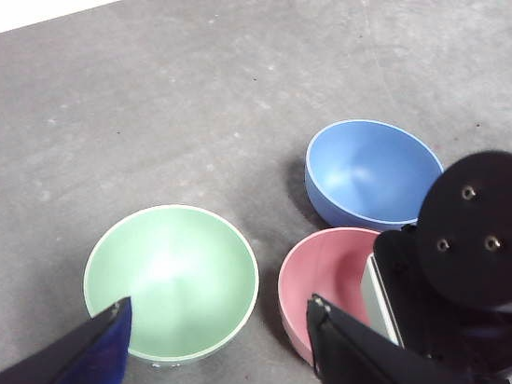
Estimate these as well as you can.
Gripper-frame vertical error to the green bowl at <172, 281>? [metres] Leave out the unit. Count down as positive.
0.135
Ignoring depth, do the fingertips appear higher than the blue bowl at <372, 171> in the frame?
No
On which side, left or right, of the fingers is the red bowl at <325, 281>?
right
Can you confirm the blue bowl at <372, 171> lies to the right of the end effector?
Yes
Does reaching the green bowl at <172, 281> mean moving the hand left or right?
left
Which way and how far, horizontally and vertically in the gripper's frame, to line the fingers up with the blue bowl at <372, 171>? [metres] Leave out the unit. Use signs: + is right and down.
[0.188, 0.051]
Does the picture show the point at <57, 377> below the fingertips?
Yes
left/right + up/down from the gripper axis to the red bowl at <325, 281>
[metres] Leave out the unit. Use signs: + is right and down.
[0.111, 0.141]
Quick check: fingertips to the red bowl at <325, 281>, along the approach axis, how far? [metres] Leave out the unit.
0.284
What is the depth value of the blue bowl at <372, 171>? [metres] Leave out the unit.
0.526
